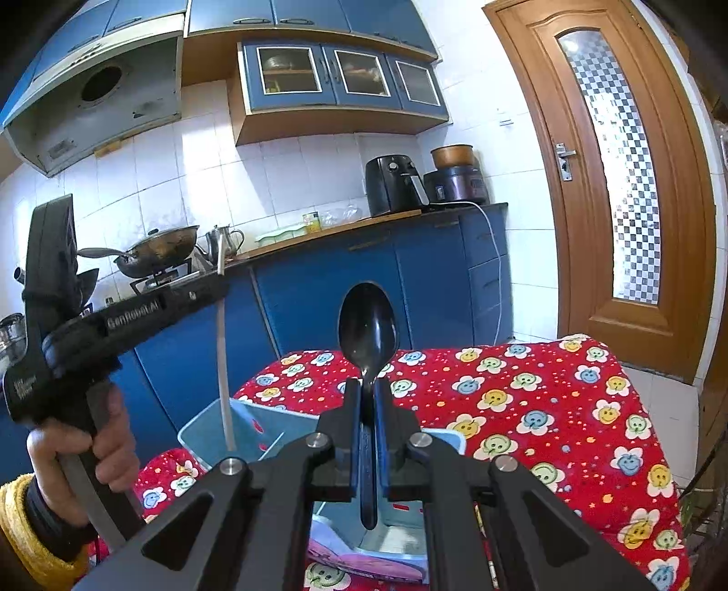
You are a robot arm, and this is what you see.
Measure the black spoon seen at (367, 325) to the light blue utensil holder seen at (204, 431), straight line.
roughly 16 centimetres
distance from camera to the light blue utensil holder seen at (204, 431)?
roughly 18 centimetres
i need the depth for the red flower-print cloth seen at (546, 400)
roughly 25 centimetres
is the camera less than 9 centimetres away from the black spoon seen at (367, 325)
no
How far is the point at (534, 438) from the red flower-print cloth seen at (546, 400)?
roughly 6 centimetres
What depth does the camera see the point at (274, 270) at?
roughly 71 centimetres
